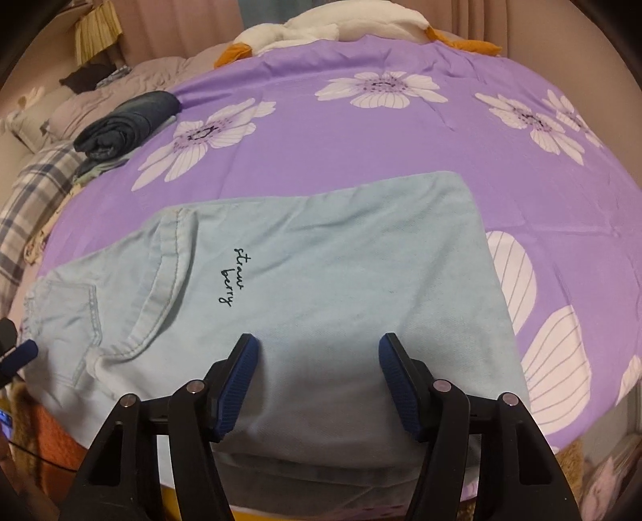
Looking at the point at (205, 164) and the point at (456, 286), what sits nearer the lens is the point at (456, 286).
The point at (380, 448) is at a depth of 8.6 cm.
The estimated depth of the point at (153, 256) from the camera is 16.2 cm.
